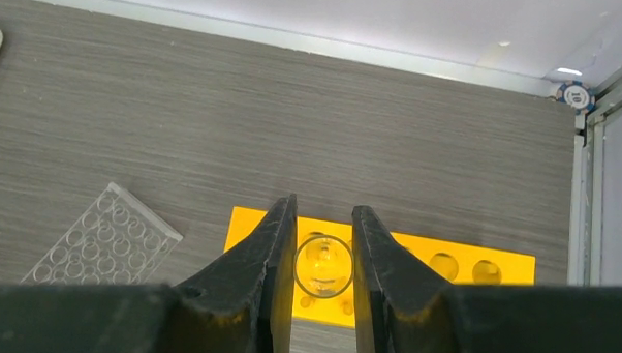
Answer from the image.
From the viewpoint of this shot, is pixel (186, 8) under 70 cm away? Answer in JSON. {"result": true}
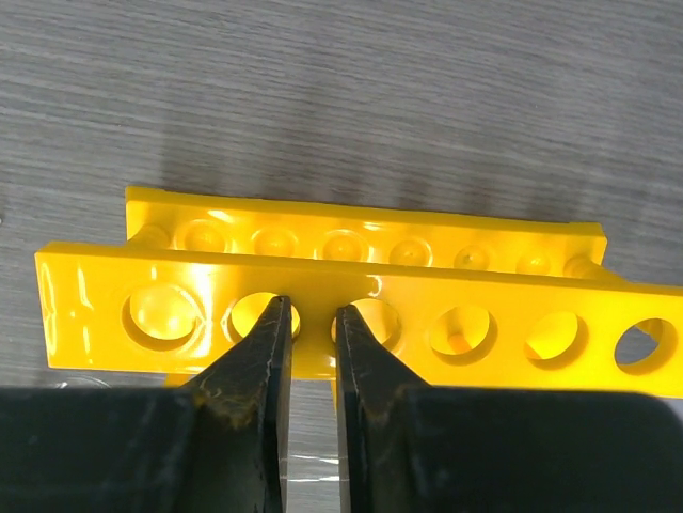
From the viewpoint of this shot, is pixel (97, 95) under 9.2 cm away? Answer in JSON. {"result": false}
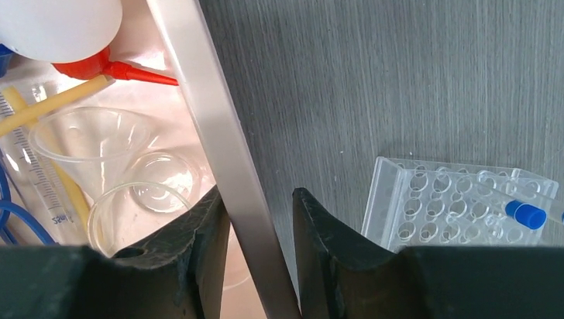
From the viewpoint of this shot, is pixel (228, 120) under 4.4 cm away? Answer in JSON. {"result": false}
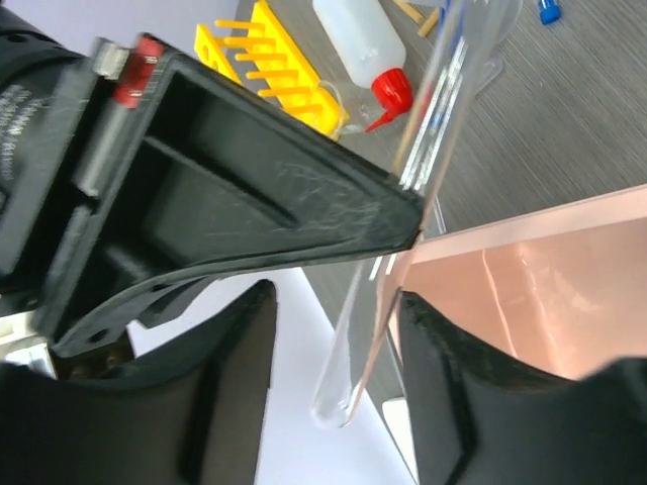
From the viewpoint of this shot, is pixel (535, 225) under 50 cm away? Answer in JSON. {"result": true}
